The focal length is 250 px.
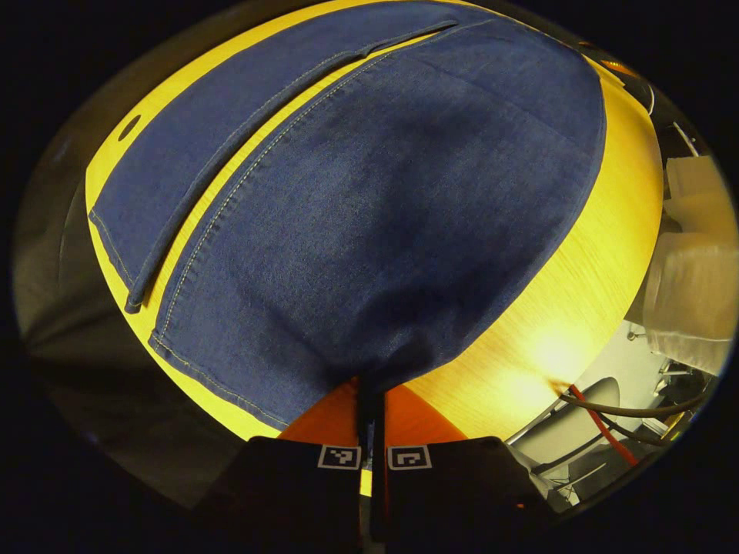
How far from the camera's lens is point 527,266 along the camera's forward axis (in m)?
0.111

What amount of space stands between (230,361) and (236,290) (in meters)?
0.055

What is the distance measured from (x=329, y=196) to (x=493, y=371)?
147mm

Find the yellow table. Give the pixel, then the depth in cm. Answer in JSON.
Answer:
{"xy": [576, 308], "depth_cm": 11.6}

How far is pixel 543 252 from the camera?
109mm

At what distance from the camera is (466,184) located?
0.360 feet

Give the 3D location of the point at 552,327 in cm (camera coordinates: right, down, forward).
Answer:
(11.3, 3.5, 11.9)

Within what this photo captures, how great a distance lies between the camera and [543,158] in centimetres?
10.1

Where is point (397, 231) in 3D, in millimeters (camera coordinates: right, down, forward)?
(14, -25, 118)

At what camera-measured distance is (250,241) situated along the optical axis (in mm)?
125

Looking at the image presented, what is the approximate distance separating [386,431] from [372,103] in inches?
7.26

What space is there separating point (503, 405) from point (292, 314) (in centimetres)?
15.3

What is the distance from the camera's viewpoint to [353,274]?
12.2 centimetres

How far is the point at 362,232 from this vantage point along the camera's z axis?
0.390 feet

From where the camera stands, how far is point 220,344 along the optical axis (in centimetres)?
13.2
